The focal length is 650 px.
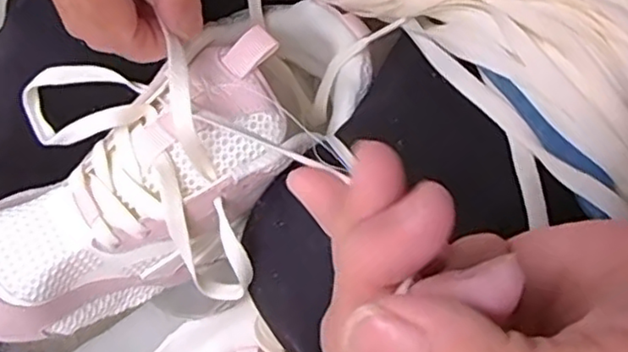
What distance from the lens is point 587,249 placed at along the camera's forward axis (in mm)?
174

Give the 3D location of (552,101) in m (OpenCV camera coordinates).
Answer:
(0.093, -0.029, 0.259)

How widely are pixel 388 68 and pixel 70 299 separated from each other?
18.9 centimetres

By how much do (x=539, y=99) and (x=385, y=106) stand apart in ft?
0.22

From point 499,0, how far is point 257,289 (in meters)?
0.16

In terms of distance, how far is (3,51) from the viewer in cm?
33.1

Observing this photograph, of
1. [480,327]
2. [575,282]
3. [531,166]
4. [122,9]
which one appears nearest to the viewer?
[480,327]

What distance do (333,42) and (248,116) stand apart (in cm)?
6.7

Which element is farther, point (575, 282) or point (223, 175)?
point (223, 175)

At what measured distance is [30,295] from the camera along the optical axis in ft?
0.94

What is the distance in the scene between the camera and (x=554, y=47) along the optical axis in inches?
10.16

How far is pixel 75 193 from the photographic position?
291 millimetres

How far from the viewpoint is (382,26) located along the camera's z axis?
0.32m

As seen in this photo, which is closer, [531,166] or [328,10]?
[531,166]

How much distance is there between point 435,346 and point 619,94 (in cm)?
17.3

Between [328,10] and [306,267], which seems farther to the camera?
[328,10]

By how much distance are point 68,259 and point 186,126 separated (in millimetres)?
88

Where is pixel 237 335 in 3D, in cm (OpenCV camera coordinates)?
(-5.4, 11.2, 44.9)

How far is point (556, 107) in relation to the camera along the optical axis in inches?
10.19

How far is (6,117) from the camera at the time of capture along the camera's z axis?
0.33 m

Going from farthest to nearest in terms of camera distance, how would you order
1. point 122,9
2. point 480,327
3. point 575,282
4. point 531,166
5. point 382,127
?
point 382,127, point 531,166, point 122,9, point 575,282, point 480,327

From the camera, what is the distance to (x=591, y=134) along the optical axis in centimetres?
25.8

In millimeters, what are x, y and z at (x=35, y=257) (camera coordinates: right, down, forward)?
(-126, 37, 287)
